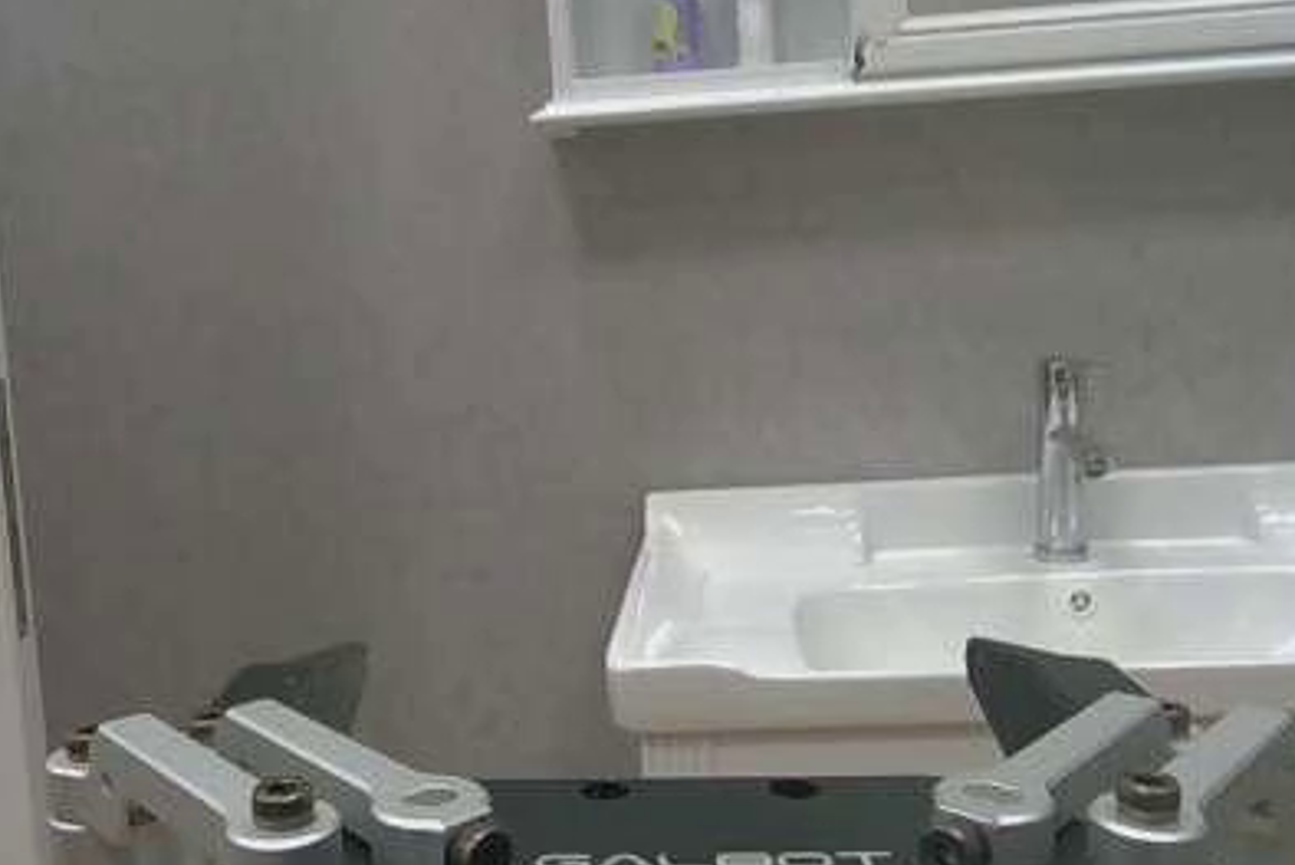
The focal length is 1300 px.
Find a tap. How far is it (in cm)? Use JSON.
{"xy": [1069, 458], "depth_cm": 119.9}
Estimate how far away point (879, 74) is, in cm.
116.1
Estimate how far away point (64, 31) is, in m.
1.354
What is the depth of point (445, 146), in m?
1.321
